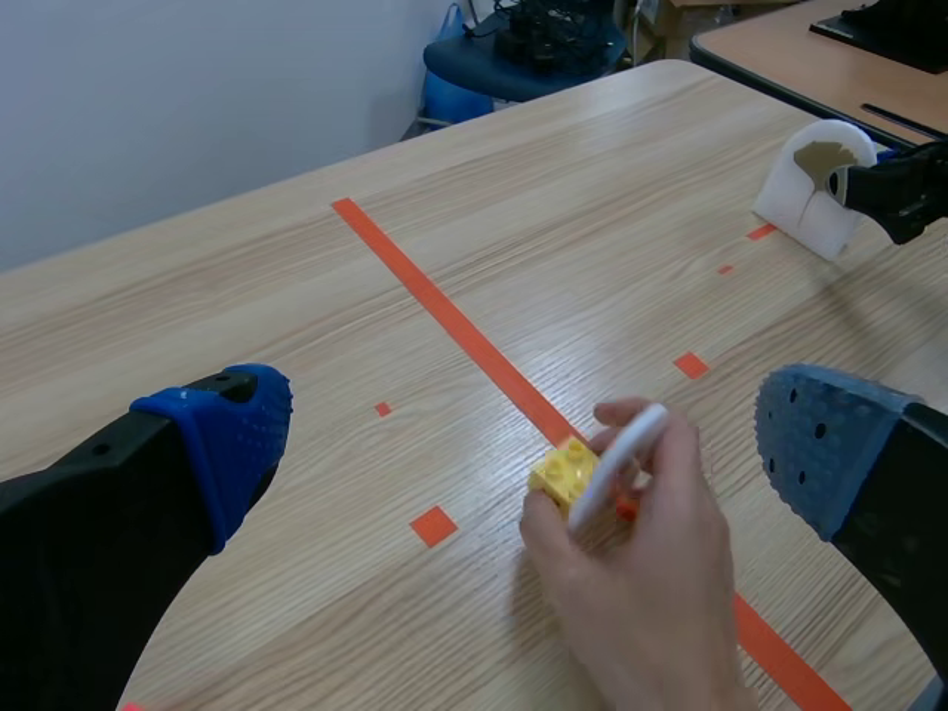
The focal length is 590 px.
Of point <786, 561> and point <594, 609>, point <594, 609> is higher.
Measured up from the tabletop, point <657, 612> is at 8 cm.
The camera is 31 cm above the tabletop.
